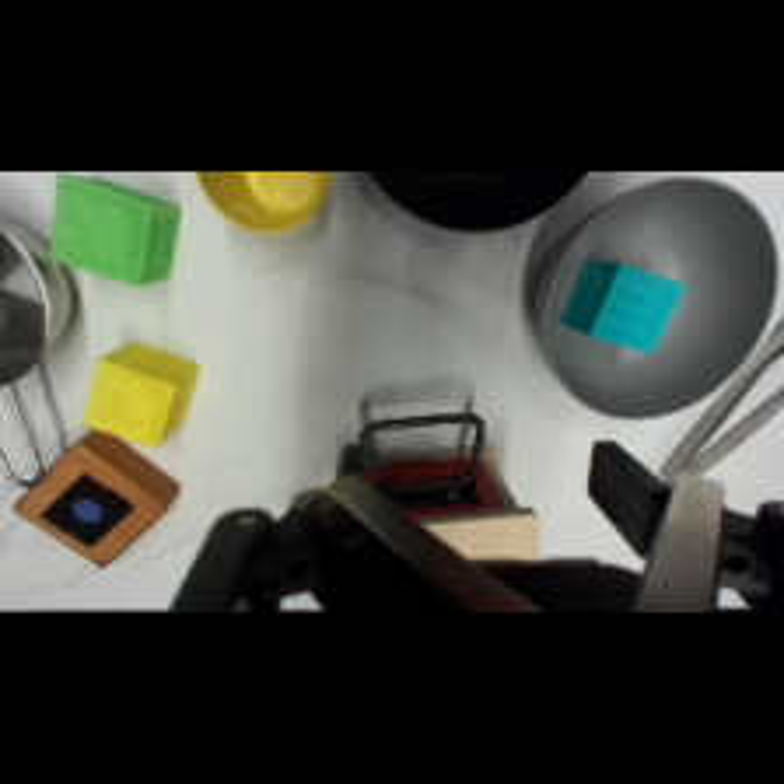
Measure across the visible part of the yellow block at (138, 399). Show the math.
Actual span ≈ 6.8 cm
Opposite edges: (126, 436), (154, 353)
Apparent span = √((154 − 126)² + (436 − 353)²) = 88 px
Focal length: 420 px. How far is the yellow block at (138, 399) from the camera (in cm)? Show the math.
Distance = focal length × actual span ÷ apparent span = 420 × 6.8 ÷ 88 = 32.5 cm
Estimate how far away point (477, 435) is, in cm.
35.2
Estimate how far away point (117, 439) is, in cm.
37.8
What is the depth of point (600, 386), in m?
0.380
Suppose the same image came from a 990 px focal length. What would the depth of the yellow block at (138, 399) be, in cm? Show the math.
Distance = focal length × actual span ÷ apparent span = 990 × 6.8 ÷ 88 = 76.5 cm
